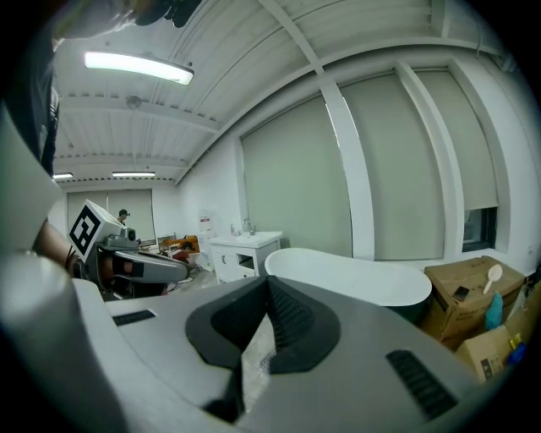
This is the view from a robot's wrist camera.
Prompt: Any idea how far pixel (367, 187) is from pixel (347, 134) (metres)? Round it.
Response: 0.6

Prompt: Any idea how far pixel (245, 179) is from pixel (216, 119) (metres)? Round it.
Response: 1.3

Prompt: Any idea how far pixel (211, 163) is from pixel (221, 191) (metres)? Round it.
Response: 0.8

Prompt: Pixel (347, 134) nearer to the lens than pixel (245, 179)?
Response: yes

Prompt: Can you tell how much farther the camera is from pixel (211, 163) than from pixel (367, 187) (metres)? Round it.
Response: 1.6

